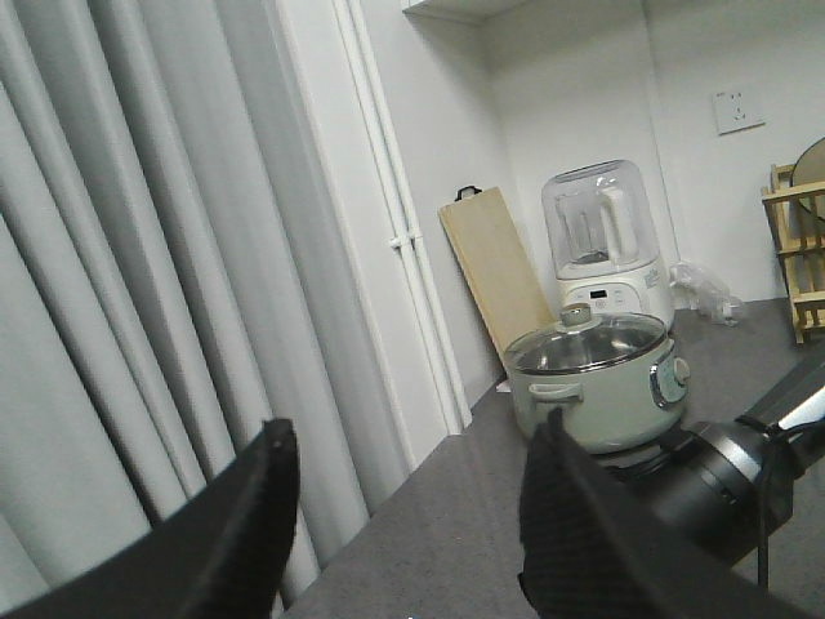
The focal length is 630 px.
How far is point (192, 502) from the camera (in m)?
0.083
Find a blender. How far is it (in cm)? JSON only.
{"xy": [601, 245], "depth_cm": 127.0}
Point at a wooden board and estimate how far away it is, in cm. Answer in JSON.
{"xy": [498, 279], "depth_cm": 125.9}
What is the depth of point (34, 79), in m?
0.586
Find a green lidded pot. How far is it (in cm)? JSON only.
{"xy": [593, 374], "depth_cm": 85.3}
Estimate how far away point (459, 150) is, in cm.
128.0
